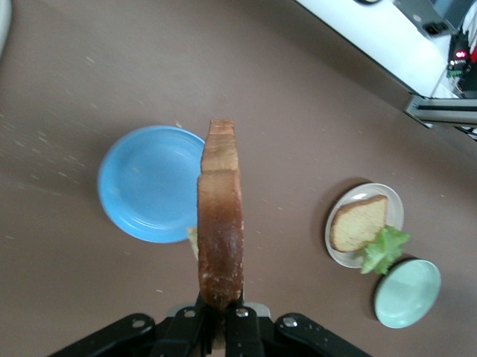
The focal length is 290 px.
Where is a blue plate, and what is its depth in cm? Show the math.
Pixel: (150, 170)
Opposite edges: (143, 239), (154, 126)
Apparent size = sqrt((154 - 143)**2 + (239 - 126)**2) = 114 px
True size ~ 19.3 cm
Distance from the camera = focal length * true size / apparent size = 290 * 19.3 / 114 = 49.1 cm
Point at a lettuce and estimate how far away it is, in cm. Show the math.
Pixel: (380, 253)
Opposite edges: (365, 273), (399, 230)
Apparent size = sqrt((399 - 365)**2 + (273 - 230)**2) = 55 px
True size ~ 12.4 cm
Distance from the camera = focal length * true size / apparent size = 290 * 12.4 / 55 = 65.4 cm
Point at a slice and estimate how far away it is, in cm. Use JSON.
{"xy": [356, 223], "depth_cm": 61.7}
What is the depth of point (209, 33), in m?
0.454
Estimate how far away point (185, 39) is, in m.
0.447
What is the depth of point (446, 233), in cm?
74.8
